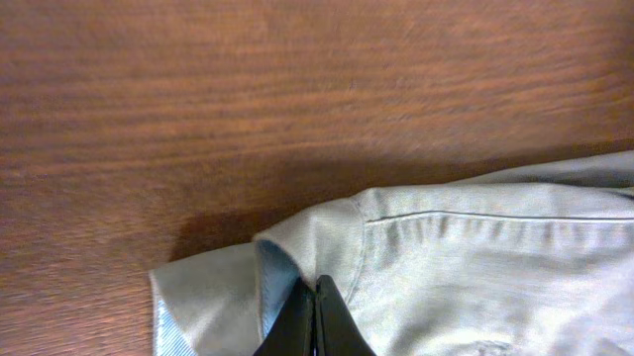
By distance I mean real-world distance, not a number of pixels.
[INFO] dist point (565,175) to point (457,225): 71 millimeters
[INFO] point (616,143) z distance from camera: 168 millimeters
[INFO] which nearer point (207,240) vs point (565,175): point (207,240)
